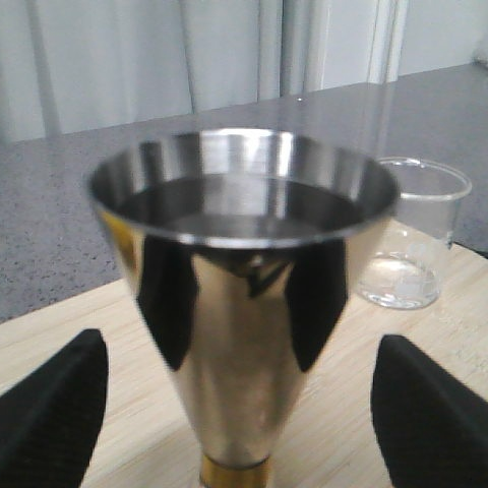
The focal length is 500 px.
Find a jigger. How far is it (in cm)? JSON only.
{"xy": [245, 231], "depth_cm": 9.4}
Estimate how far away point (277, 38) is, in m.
0.699
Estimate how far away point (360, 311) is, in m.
0.240
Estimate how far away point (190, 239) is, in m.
0.060
